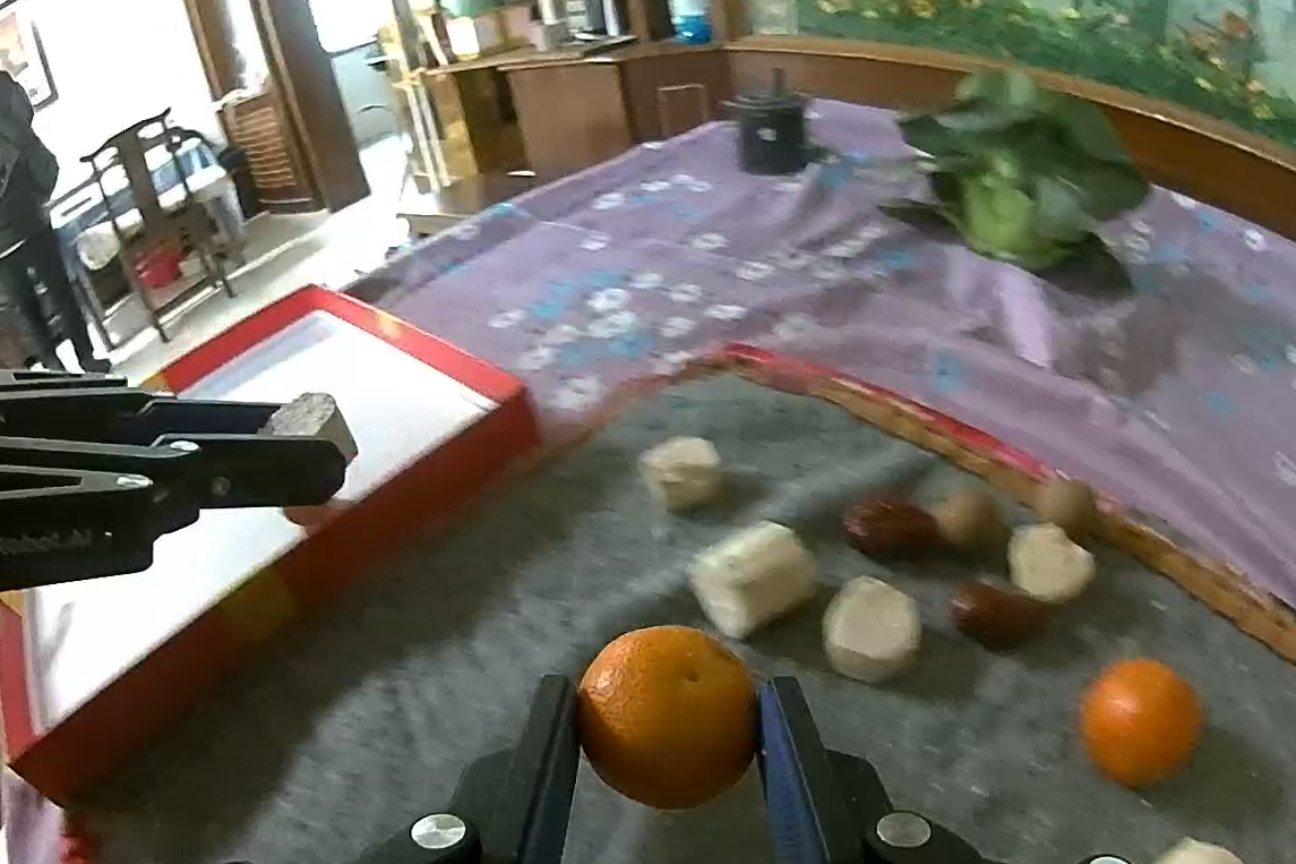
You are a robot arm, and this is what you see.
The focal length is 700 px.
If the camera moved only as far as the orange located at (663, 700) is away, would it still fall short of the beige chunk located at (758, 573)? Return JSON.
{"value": "yes"}
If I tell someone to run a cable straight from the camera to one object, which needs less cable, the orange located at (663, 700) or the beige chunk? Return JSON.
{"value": "the orange"}
